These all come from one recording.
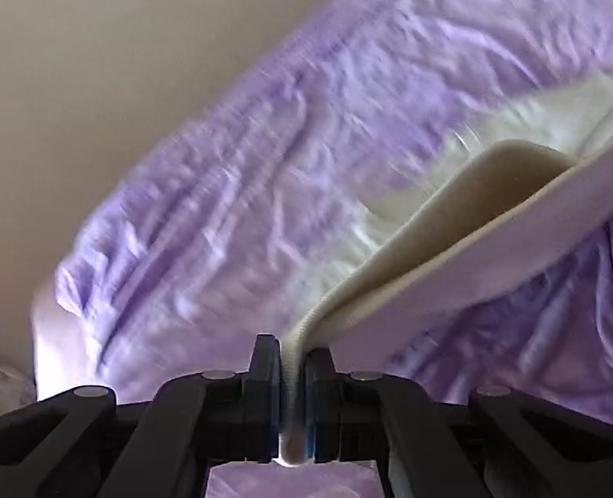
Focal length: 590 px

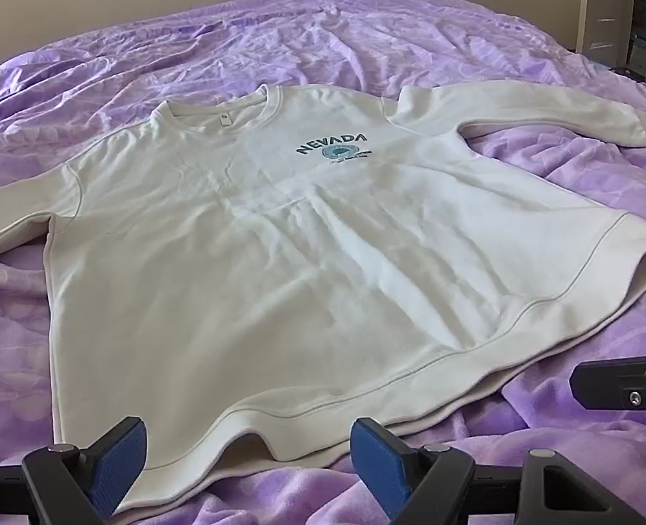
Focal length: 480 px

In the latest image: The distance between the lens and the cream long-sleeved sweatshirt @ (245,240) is 42 centimeters.
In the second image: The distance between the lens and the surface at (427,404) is 28 centimeters.
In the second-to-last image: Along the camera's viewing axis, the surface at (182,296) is 78 centimeters out.
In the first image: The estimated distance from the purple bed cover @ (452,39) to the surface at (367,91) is 17 centimeters.
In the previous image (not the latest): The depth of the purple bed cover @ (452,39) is 92 centimeters.
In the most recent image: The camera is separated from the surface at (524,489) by 8 centimeters.
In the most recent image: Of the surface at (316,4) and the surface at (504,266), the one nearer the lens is the surface at (504,266).
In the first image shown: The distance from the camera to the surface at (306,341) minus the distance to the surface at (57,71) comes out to -170 centimeters.
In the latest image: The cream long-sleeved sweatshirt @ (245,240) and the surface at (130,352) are 15 centimeters apart.
